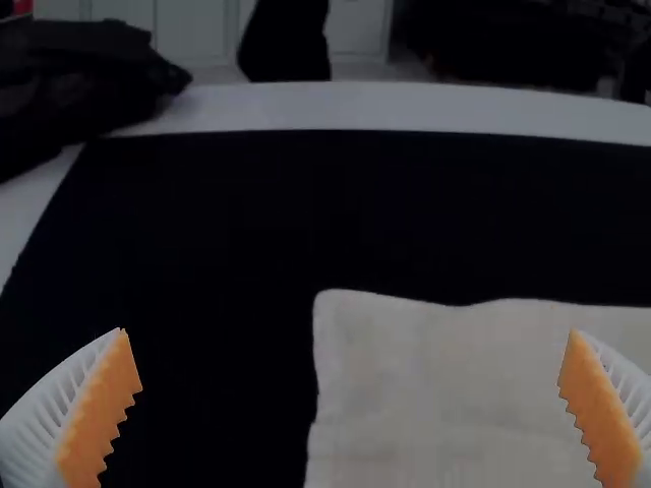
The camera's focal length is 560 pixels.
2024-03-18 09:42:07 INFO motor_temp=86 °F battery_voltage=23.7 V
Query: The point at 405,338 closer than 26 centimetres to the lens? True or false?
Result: False.
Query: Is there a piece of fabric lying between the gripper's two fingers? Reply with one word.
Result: Yes
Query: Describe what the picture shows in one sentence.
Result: A gripper with two white fingers and orange ridged pads is open over a pale cloth on a black surface with a light border, with dark objects in the background.
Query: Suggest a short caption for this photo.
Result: Gripper above a pale cloth on black
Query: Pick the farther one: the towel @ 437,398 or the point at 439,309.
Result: The more distant is the point at 439,309.
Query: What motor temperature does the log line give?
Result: The motor temperature is 86 °F.
